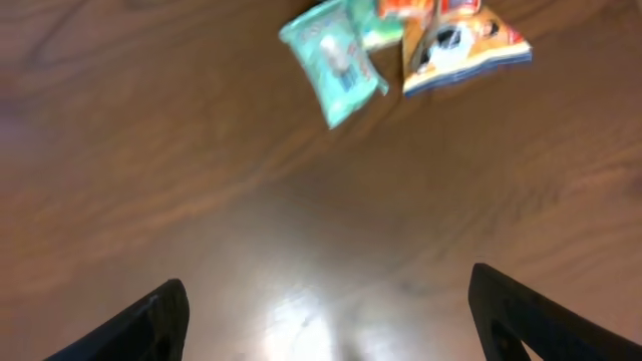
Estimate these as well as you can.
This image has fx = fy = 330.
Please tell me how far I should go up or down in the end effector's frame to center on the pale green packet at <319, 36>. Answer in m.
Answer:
Up: 0.066 metres.
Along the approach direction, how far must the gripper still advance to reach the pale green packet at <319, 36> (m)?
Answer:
0.315 metres.
